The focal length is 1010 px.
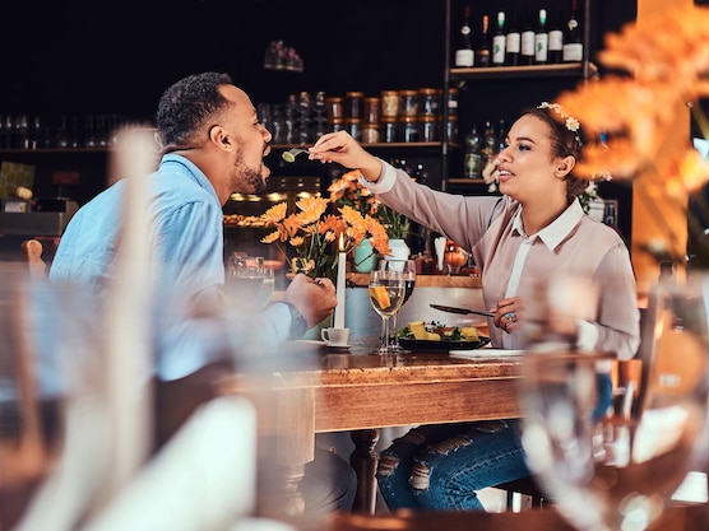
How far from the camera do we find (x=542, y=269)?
2.57 metres

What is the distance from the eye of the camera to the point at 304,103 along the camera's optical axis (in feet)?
19.5

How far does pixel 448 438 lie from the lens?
2.36 meters

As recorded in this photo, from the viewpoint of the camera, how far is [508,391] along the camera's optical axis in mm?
2023

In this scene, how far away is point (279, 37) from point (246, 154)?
4.09 m

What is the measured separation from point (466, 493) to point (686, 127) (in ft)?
14.2

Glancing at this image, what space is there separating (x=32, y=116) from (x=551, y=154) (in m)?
5.04

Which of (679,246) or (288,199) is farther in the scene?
(288,199)

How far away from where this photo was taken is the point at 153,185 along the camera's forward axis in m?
2.20

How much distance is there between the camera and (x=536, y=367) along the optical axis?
1.73ft

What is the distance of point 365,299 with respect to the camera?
4086mm

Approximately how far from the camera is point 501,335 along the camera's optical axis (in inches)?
99.9

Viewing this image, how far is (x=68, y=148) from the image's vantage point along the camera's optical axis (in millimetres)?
6555

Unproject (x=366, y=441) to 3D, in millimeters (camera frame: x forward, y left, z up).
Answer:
(2549, -31, -446)

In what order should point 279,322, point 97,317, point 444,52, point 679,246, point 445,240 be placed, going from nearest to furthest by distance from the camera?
point 97,317 → point 679,246 → point 279,322 → point 445,240 → point 444,52

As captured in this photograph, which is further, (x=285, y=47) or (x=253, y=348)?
(x=285, y=47)

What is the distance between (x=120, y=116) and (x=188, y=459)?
20.6ft

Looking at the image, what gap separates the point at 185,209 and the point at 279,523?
5.07 feet

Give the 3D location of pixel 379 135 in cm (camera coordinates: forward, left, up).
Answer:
(591, -15, 76)

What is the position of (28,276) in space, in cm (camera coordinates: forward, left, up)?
(48, 16, -1)

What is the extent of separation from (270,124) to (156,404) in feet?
18.1

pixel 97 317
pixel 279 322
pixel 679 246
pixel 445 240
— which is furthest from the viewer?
pixel 445 240
